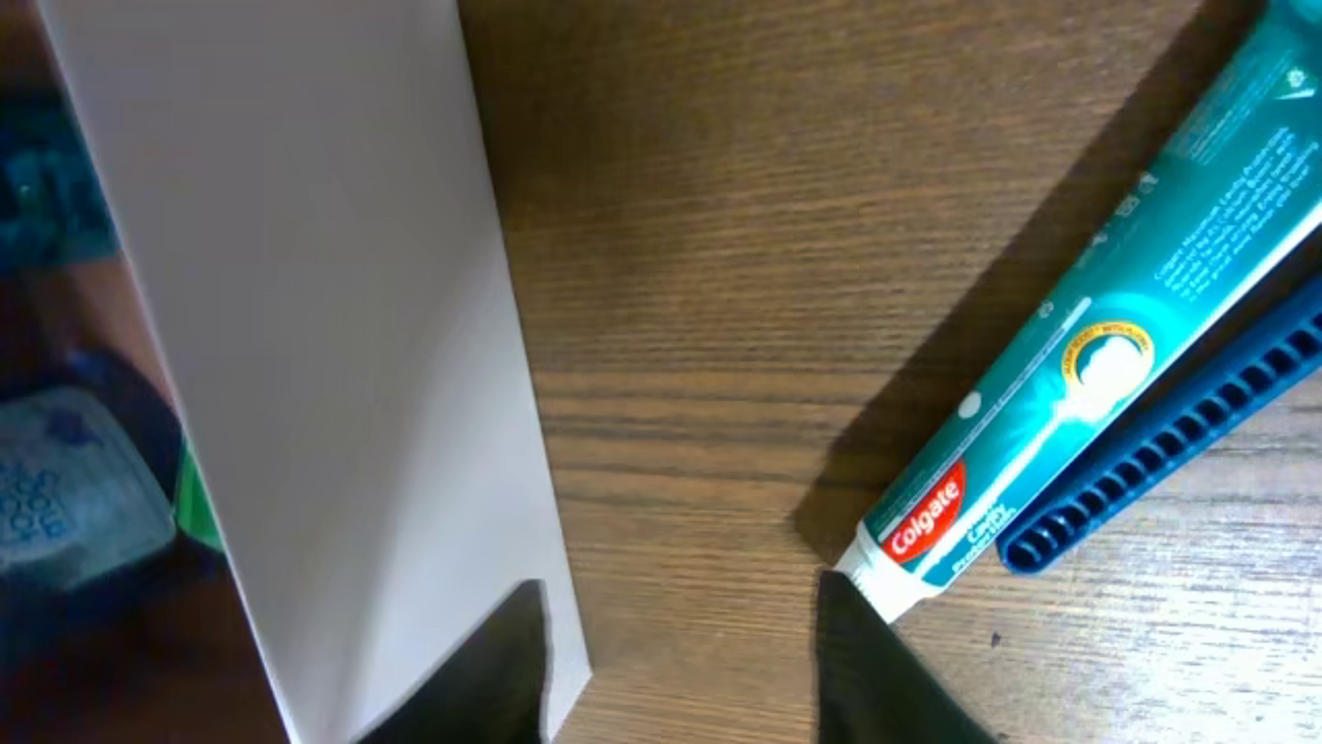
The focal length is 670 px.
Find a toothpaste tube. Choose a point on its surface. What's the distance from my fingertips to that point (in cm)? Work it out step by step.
Where the fingertips would meet: pixel (653, 616), depth ≈ 9.5 cm
Toothpaste tube: pixel (1219, 213), depth ≈ 11.4 cm
Forward = object depth - fingertip depth = 11.4 - 9.5 = 1.9 cm
Right of the fingertips ≈ 9.7 cm
Down from the fingertips ≈ -6.2 cm
Straight-line distance = sqrt(forward^2 + right^2 + down^2) = sqrt(1.9^2 + 9.7^2 + (-6.2)^2) = 11.7 cm
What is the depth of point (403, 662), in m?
0.123
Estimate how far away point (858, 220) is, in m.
0.146
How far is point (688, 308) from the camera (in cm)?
16.3
